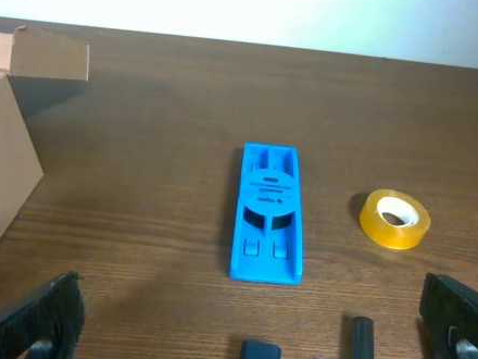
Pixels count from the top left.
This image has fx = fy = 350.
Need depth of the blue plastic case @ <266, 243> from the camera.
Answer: 27.7 cm
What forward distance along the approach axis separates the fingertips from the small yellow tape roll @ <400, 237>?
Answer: 16.7 cm
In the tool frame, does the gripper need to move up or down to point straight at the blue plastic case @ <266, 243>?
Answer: down
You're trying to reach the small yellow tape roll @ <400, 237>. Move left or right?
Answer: right
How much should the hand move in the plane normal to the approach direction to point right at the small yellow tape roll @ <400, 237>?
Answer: right: 11.9 cm; down: 10.6 cm
